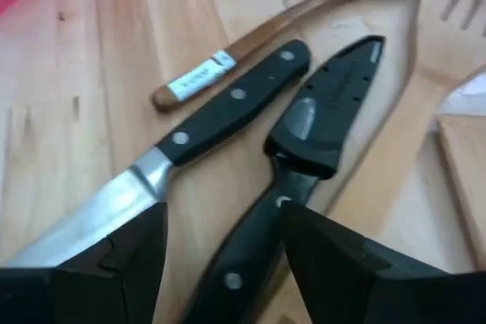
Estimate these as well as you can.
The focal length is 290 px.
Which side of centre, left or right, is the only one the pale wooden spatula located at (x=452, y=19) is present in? right
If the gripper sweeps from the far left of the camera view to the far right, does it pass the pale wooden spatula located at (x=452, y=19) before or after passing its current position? after
